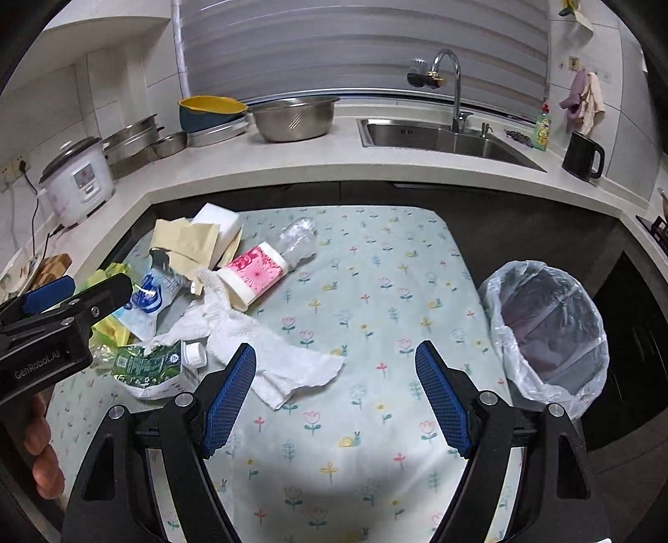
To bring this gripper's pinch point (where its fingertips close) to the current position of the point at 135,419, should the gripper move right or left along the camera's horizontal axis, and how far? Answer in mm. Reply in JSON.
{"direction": "left", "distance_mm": 70}

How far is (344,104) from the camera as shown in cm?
85.8

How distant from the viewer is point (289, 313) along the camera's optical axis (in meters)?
0.313

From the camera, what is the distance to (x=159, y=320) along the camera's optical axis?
0.313m

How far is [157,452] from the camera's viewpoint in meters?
0.182

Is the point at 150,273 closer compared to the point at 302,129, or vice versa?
the point at 150,273

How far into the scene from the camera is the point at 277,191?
0.536 meters

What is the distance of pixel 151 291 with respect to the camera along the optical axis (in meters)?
0.296

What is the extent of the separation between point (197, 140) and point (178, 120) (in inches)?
12.08

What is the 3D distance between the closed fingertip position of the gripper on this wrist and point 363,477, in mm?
144

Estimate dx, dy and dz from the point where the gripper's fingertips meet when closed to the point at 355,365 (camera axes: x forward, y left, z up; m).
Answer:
(0.130, -0.020, -0.051)

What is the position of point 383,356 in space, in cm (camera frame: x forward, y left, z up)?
(26.4, -5.1, -8.0)

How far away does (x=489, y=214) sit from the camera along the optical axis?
0.561 m

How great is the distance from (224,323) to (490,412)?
258 millimetres

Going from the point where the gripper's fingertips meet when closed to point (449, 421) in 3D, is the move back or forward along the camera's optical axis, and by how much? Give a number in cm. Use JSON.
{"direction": "back", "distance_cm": 5.6}

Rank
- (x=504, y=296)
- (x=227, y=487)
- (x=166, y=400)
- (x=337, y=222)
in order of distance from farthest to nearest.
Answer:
(x=337, y=222) → (x=504, y=296) → (x=166, y=400) → (x=227, y=487)

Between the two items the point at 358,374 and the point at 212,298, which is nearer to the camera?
the point at 358,374

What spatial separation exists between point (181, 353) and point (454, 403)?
25.4 centimetres

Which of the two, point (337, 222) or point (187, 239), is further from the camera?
point (337, 222)

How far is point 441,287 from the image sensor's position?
327 millimetres

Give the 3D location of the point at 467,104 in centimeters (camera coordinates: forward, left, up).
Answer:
(82.5, -57.6, 77.3)

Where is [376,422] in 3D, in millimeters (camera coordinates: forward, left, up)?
(214, -38, -131)

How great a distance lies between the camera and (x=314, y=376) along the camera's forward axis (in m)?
0.248

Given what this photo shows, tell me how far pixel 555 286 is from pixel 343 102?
0.968 metres

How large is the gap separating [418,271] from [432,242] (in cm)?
7.7

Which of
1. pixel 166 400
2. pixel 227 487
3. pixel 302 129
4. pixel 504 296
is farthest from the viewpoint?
pixel 302 129

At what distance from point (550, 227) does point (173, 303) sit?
36.88 inches
